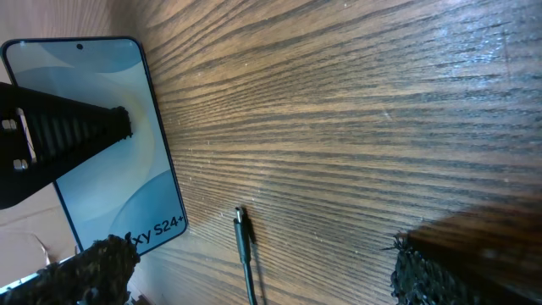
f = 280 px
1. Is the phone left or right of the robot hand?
left
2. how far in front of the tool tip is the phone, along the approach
about 3.6 in
